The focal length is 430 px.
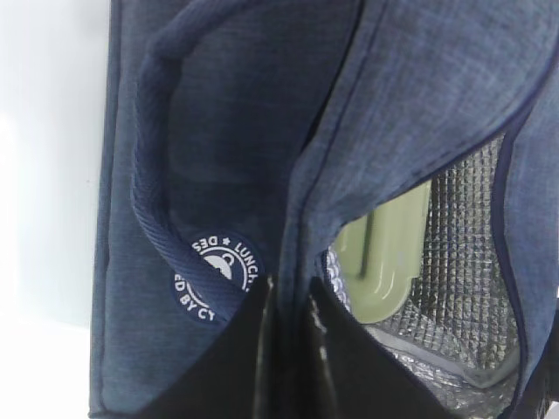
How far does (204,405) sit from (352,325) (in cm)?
3.8

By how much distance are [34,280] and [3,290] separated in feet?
0.045

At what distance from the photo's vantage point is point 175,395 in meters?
0.066

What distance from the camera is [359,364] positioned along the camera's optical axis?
7.6cm

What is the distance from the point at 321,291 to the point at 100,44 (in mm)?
197

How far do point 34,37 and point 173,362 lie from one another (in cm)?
17.2

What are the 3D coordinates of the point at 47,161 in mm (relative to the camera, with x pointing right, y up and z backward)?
(-119, 17, -222)

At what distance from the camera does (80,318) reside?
23.4 cm

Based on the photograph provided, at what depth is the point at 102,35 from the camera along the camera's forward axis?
0.764 feet

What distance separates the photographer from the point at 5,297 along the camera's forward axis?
21.3 cm

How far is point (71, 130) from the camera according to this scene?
227mm

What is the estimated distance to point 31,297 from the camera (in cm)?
22.0

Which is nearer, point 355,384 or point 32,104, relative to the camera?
point 355,384

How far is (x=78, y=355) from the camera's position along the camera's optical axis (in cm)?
23.4

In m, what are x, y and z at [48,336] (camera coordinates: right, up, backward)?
(-0.120, -0.073, -0.225)

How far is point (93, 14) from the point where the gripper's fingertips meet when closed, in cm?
20.0

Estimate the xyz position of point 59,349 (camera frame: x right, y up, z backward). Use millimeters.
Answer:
(-116, -81, -228)

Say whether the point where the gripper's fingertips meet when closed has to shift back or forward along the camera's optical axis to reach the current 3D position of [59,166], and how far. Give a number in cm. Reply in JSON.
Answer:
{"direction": "forward", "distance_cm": 10.5}

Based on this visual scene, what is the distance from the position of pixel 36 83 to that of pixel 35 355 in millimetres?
138

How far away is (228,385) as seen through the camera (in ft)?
0.226

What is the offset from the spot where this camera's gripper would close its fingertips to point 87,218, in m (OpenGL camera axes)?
(-0.106, 0.023, -0.113)

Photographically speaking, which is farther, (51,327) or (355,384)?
(51,327)

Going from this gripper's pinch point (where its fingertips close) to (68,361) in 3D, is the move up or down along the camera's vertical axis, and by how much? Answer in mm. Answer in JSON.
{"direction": "down", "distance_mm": 54}

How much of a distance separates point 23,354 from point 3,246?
56 millimetres

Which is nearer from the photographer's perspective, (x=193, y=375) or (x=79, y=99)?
(x=193, y=375)
